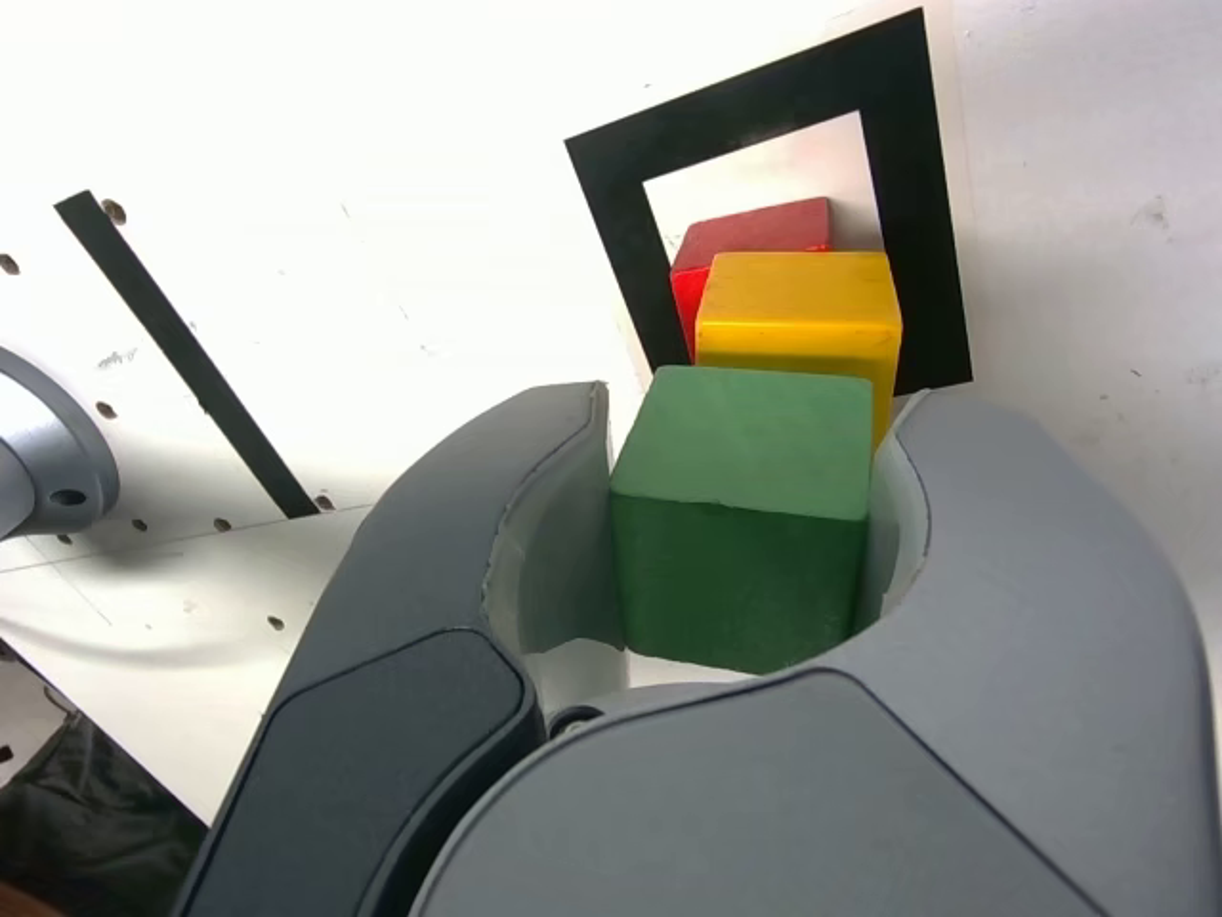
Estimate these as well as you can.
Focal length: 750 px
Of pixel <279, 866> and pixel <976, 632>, pixel <279, 866> is higher.
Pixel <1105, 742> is eighteen centimetres above the table.
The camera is twenty-two centimetres above the table.
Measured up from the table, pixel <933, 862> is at nineteen centimetres.
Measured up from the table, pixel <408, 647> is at eighteen centimetres.
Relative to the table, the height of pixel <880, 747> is eighteen centimetres.
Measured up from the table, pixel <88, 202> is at zero centimetres.
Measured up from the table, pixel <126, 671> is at zero centimetres.
